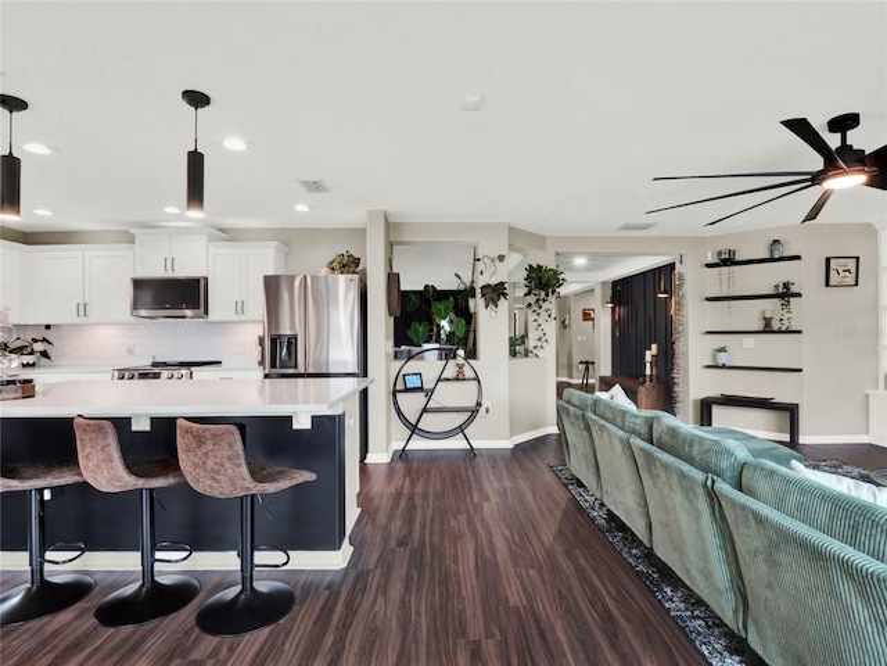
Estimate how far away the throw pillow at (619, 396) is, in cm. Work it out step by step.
Endpoints: (604, 394), (636, 409)
True size ≈ 29.3 cm
Size in the image = √((636 − 604)² + (409 − 394)²) = 35 px
Focal length ≈ 450 px
Depth = focal length × true size ÷ size in the image = 450 × 29.3 ÷ 35 = 376.7 cm
